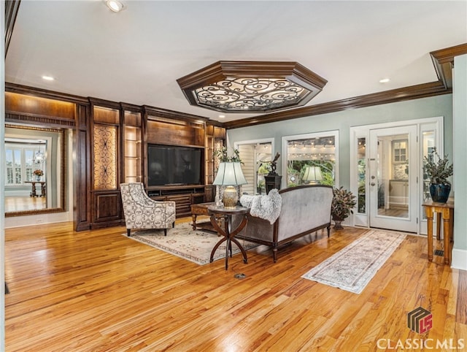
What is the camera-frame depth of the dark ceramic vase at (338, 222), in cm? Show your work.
Opposite edges: (336, 215), (336, 229)
Physical size across the line of sight ≈ 28.9 cm
Size in the image = 229 − 215 = 14 px
Focal length ≈ 260 px
Depth = focal length × physical size ÷ size in the image = 260 × 28.9 ÷ 14 = 536.7 cm
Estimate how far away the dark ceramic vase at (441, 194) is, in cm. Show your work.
Opposite edges: (429, 190), (450, 190)
Physical size across the line of sight ≈ 27.1 cm
Size in the image = 450 − 429 = 21 px
Depth = focal length × physical size ÷ size in the image = 260 × 27.1 ÷ 21 = 335.5 cm
